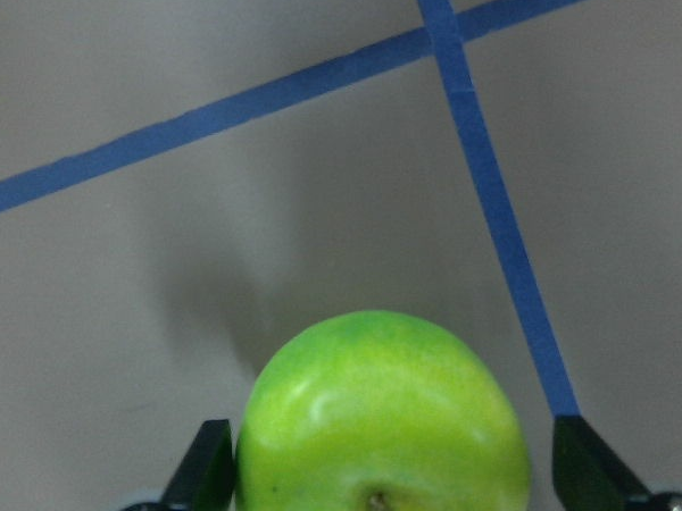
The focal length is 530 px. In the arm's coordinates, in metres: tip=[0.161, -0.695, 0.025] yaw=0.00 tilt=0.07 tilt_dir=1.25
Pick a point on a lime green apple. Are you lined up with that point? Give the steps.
Lime green apple: pixel (374, 413)
Going straight down, the gripper lands at: (389, 429)
Error right in the image ≈ -0.006 m
Error up in the image ≈ 0.014 m
Image right, in the arm's axes = (cos(yaw), sin(yaw)) = (cos(0.00), sin(0.00)) = (1.000, 0.000)
Image up, in the arm's axes = (-sin(yaw), cos(yaw)) = (0.000, 1.000)
Move = error right × image right + error up × image up = -0.006 × (1.000, 0.000) + 0.014 × (0.000, 1.000) = (-0.006, 0.014) m
New position = tip + move = (0.161, -0.695) + (-0.006, 0.014) = (0.155, -0.681) m
Distance to move = √((-0.006)² + 0.014²) = 0.015 m
Lined up (within 0.02 m)? 0.015 < 0.02, so yes
